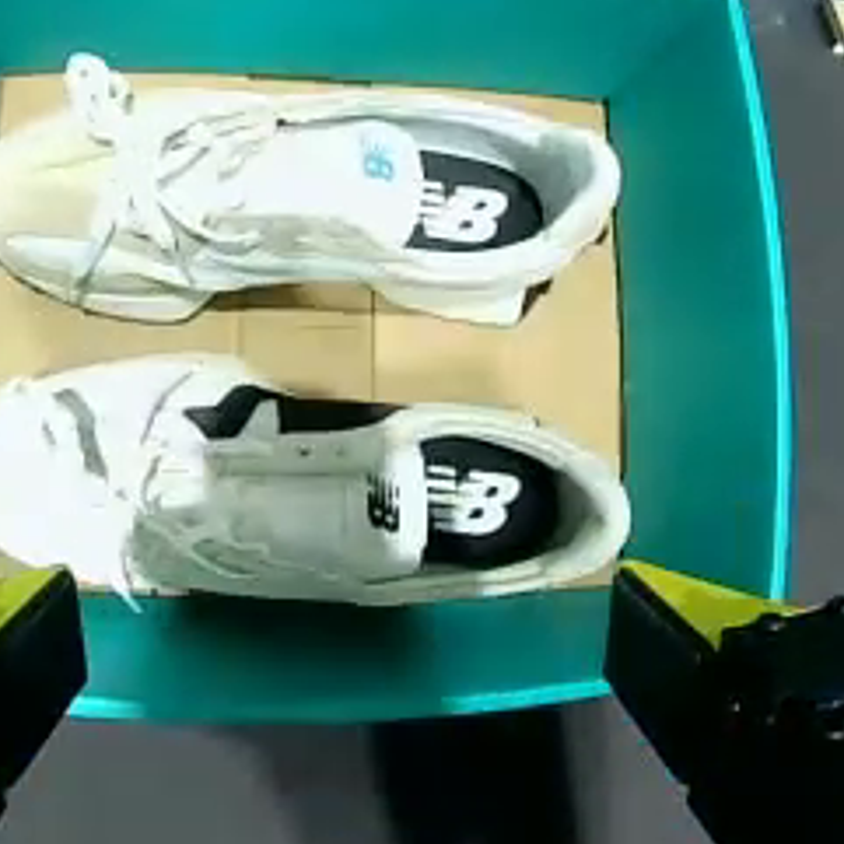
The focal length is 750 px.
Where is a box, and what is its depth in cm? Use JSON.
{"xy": [323, 337], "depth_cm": 37.5}
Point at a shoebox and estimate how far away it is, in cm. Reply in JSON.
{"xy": [667, 330], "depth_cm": 35.3}
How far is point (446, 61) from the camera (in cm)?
36.9
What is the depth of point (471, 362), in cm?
38.3
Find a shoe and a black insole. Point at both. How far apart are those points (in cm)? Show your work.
Shoe: at (169, 471), depth: about 27.6 cm
Black insole: at (481, 208), depth: about 34.7 cm
Difference in the image plane: about 17.2 cm
Depth difference = 34.7 - 27.6 = 7.1 cm
Total distance = sqrt(difference in the image plane^2 + depth difference^2) = sqrt(17.2^2 + 7.1^2) = 18.6 cm
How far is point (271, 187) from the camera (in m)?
0.290
